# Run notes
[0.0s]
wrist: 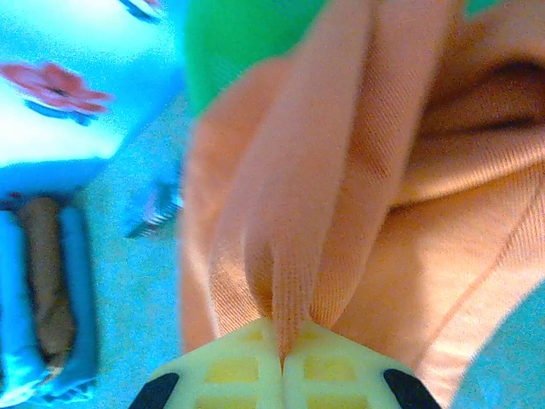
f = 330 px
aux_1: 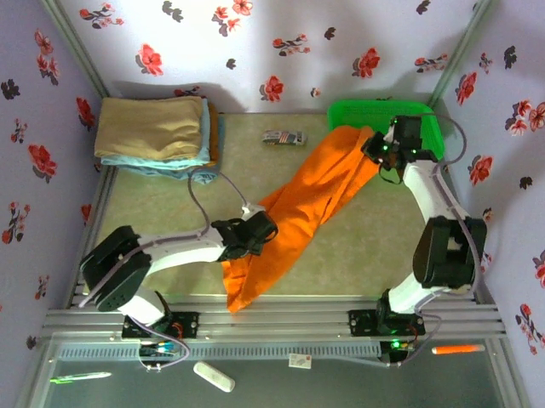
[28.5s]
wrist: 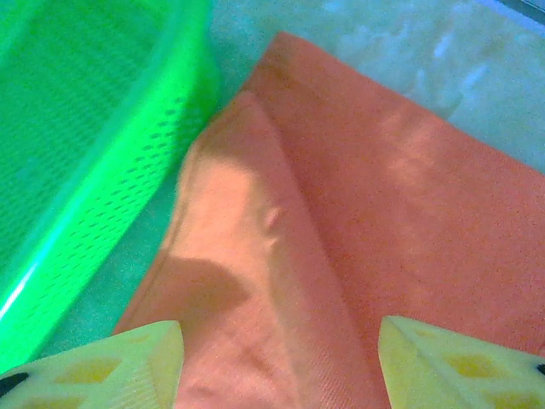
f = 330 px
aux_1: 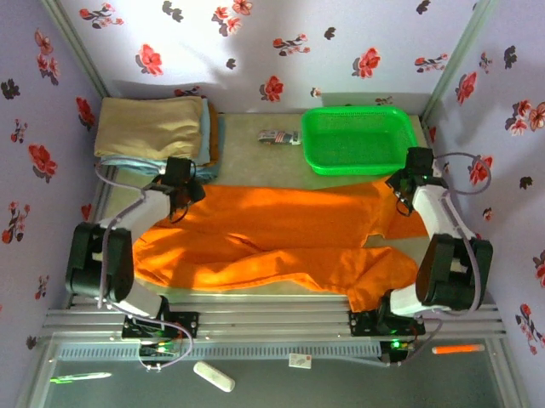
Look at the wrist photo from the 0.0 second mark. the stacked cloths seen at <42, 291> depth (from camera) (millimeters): 471
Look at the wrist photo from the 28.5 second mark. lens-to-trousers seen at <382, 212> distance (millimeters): 188
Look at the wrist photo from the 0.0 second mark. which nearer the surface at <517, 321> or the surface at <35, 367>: surface at <517, 321>
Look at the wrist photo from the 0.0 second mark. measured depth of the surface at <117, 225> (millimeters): 483
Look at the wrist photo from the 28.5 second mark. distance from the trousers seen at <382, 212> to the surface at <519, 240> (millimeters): 69
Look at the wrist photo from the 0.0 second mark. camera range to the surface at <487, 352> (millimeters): 203
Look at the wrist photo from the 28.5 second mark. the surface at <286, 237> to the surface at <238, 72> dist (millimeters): 115
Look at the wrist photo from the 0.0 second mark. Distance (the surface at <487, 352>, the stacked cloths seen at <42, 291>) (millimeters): 538
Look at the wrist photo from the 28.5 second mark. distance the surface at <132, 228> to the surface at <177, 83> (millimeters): 133
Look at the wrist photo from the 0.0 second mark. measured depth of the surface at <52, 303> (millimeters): 467
